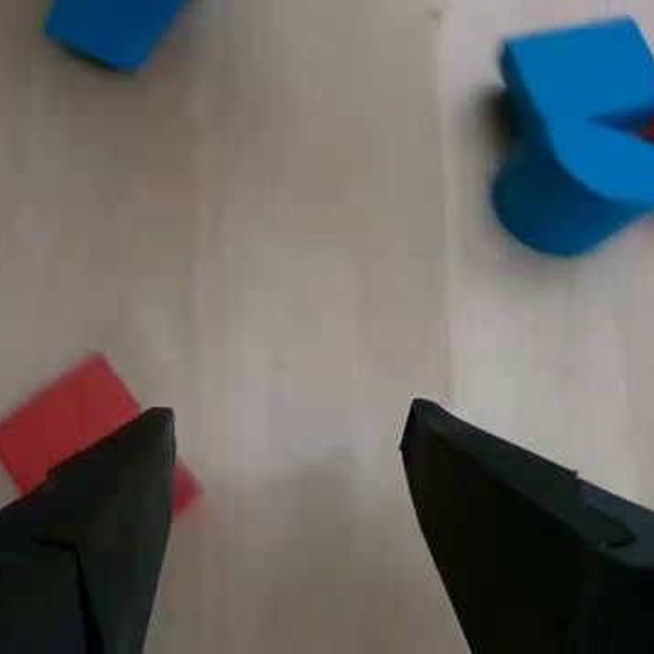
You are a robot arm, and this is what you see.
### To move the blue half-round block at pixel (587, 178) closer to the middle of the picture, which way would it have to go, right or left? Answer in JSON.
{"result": "left"}

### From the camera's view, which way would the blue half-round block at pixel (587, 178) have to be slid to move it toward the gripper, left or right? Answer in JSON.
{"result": "left"}

